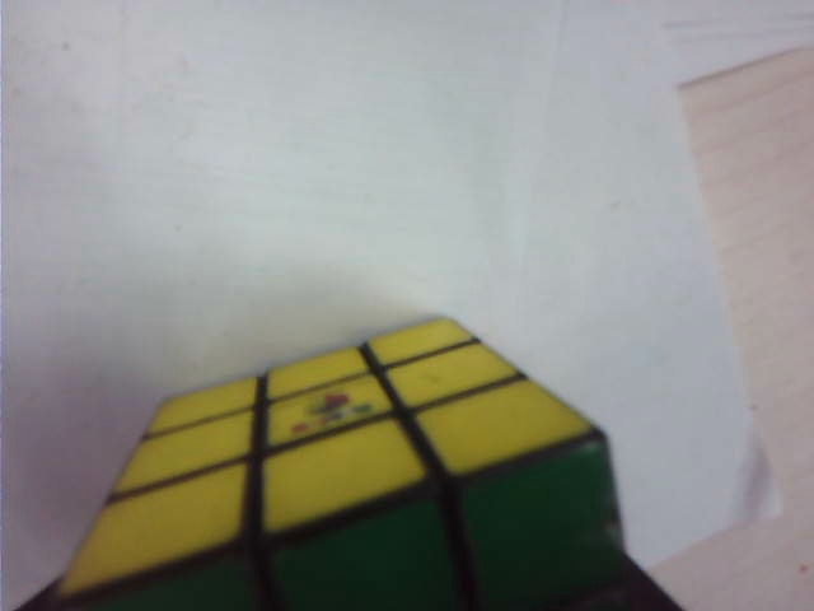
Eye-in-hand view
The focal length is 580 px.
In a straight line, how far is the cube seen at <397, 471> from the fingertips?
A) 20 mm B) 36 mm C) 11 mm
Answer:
B
